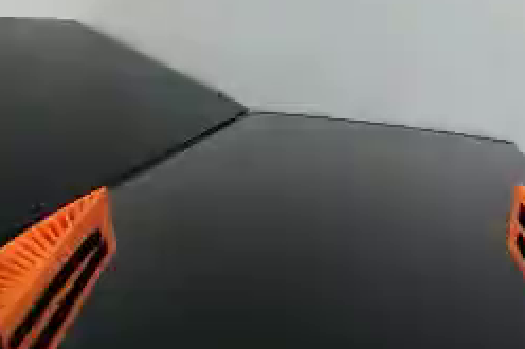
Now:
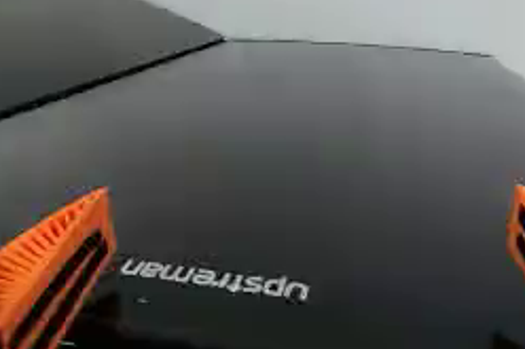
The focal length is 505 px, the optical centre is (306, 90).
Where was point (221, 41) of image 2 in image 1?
[244, 114]
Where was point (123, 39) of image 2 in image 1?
[154, 116]
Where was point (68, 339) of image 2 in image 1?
moved
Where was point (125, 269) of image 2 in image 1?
out of view
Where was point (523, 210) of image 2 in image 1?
on the gripper
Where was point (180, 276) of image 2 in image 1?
out of view
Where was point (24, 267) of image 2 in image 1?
on the gripper
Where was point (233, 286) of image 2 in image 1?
out of view
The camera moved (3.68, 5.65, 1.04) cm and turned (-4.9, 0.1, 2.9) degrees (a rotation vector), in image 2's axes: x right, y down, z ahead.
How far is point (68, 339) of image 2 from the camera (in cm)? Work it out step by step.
In image 1: it moved, so can't triangulate
Depth ≈ 15.7 cm
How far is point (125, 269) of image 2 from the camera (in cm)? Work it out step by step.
In image 1: out of view, so can't triangulate
Depth ≈ 18.5 cm
